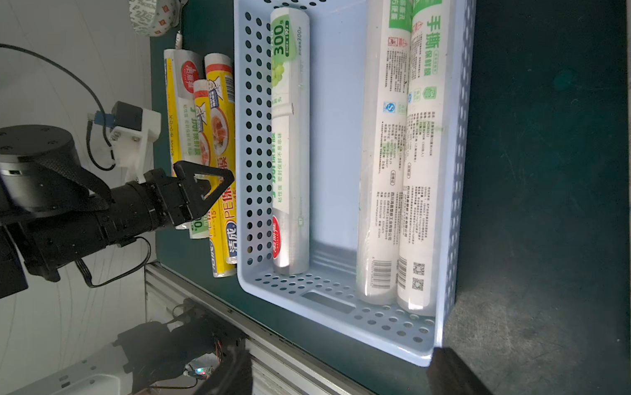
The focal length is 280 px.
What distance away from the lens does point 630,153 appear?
0.580ft

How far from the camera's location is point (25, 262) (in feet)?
0.863

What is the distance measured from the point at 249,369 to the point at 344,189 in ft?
0.889

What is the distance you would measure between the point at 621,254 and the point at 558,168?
0.075m

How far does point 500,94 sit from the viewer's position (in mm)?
247

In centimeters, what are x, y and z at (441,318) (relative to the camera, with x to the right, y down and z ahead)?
(9.6, 8.6, 20.4)

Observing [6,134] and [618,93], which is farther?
[6,134]

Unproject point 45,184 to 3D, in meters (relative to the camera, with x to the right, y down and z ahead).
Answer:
(-0.226, -0.010, 0.252)

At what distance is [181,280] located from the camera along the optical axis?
2.078 feet

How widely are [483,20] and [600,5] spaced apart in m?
0.081

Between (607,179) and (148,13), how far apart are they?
666 mm

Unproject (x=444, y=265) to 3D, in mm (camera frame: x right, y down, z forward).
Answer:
(97, 48, 202)

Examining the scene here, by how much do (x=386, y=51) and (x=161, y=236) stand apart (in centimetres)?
64.2

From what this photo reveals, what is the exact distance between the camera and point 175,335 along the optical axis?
48.2 cm

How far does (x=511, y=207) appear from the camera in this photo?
0.242m

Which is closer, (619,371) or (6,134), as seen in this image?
(619,371)

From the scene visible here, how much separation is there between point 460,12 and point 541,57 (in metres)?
0.097

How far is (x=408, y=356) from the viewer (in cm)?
21.9

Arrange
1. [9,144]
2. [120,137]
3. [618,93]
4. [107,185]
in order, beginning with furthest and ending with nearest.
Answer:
[120,137]
[107,185]
[9,144]
[618,93]

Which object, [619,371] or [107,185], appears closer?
[619,371]

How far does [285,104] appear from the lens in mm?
344

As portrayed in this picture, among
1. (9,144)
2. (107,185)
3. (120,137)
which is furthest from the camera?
(120,137)

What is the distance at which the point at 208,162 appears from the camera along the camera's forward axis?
46.9cm
